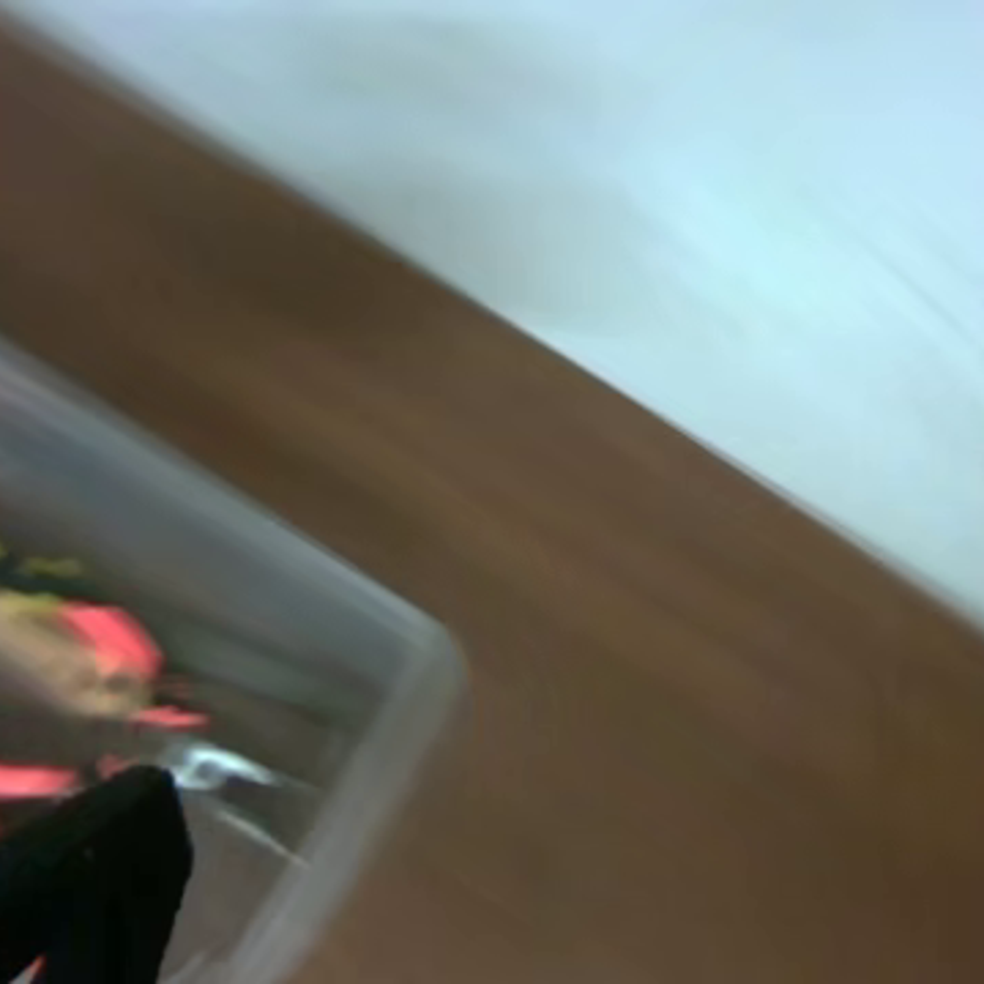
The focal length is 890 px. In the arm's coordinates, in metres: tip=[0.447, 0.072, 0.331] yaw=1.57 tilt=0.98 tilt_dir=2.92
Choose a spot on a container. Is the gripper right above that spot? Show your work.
Container: pixel (326, 671)
Where the gripper would land: (359, 941)
Error right in the picture ≈ -0.032 m
Error up in the picture ≈ 0.116 m
Picture right, in the arm's axes = (cos(yaw), sin(yaw)) = (cos(1.57), sin(1.57)) = (0.001, 1.000)
Picture up, in the arm's axes = (-sin(yaw), cos(yaw)) = (-1.000, 0.001)
Move = error right × picture right + error up × picture up = -0.032 × (0.001, 1.000) + 0.116 × (-1.000, 0.001) = (-0.116, -0.032) m
Target = tip + move = (0.447, 0.072) + (-0.116, -0.032) = (0.331, 0.040) m
Distance to move = √((-0.116)² + (-0.032)²) = 0.120 m
Lined up (within 0.02 m)? 0.120 ≥ 0.02, so no
